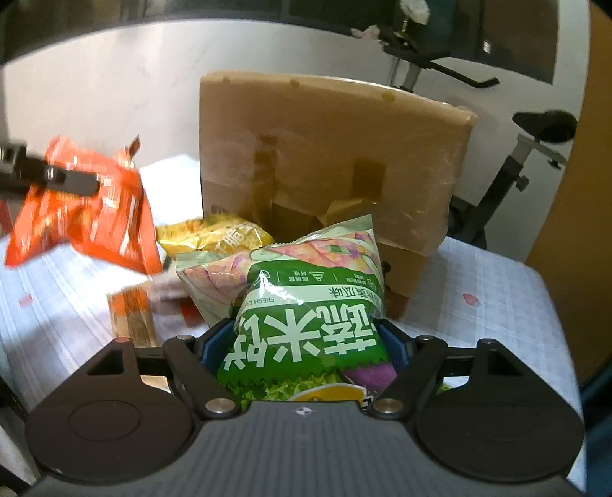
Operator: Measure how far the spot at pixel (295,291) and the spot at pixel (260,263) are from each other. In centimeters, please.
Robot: approx. 2.9 centimeters
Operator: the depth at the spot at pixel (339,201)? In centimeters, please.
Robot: approx. 25.5 centimeters
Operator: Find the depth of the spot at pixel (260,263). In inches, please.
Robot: approx. 6.1 inches
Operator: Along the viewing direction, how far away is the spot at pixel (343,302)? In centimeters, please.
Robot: approx. 13.4 centimeters
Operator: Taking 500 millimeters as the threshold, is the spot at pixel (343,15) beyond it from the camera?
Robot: yes
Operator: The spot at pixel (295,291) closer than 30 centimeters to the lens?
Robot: yes
